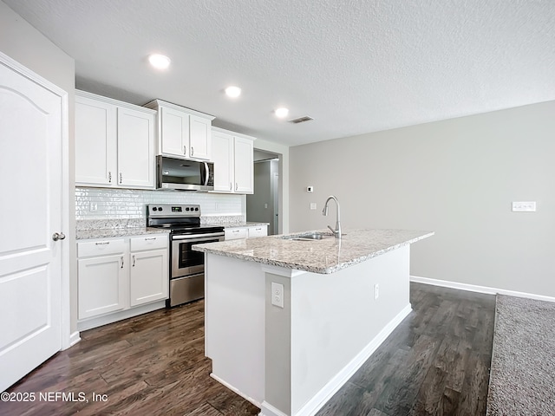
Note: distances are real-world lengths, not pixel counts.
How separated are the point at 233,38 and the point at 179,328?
2.48 m

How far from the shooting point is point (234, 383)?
5.68 ft

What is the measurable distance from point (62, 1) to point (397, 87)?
275 centimetres

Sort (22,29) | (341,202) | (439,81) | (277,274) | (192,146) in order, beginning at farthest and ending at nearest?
(341,202)
(192,146)
(439,81)
(22,29)
(277,274)

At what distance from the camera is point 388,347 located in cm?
229

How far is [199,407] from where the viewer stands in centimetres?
158

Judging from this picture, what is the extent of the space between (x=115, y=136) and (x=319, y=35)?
224 centimetres

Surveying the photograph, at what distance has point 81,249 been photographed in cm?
247

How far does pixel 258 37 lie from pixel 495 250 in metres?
3.77

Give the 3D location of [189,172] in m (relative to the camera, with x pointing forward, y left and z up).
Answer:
(3.54, 1.10, 0.44)

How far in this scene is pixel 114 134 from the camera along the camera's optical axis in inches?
115

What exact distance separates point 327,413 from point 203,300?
217 centimetres

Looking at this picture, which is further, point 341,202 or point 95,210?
point 341,202

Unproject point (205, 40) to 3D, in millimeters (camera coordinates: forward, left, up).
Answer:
(2033, 521, 1208)

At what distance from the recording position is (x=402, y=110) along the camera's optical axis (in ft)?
11.6

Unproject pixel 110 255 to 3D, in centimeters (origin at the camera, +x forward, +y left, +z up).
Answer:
(266, 158, -45)

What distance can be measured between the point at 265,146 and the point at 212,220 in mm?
1821

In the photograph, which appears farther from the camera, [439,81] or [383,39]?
[439,81]

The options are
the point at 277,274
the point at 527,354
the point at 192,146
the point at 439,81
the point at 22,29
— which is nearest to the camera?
the point at 277,274

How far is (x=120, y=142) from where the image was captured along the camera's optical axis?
9.75 ft

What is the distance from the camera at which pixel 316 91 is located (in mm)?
2945

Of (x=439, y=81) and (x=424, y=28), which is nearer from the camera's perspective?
(x=424, y=28)

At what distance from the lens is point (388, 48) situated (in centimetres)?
214
